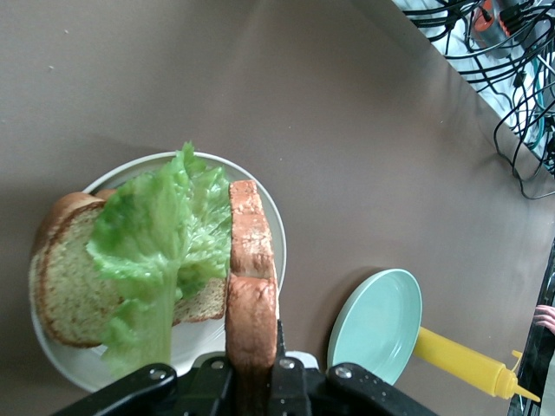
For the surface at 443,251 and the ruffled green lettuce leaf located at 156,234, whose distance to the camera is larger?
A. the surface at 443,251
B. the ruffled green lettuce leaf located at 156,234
A.

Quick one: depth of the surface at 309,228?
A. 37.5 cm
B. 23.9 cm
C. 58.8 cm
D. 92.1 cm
A.

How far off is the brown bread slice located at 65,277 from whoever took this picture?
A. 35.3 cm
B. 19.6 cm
B.

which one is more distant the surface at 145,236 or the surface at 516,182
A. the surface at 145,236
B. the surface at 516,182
B.

